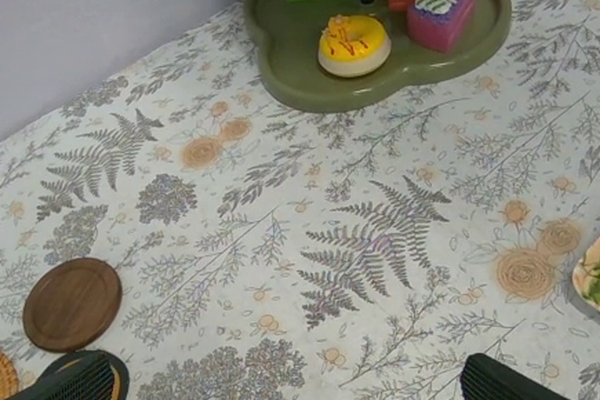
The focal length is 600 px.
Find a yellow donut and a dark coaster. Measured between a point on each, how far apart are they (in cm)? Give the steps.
Yellow donut: at (353, 39), depth ≈ 55.4 cm
Dark coaster: at (73, 300), depth ≈ 50.2 cm
Offset across the image ≈ 34.3 cm
Depth offset = 55.4 - 50.2 = 5.2 cm
Straight-line distance = √(offset across the image² + depth offset²) = √(34.3² + 5.2²) = 34.7 cm
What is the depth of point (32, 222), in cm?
56.7
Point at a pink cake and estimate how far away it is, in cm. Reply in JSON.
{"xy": [443, 4], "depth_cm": 54.1}
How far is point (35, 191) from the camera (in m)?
0.589
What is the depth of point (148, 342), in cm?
47.1
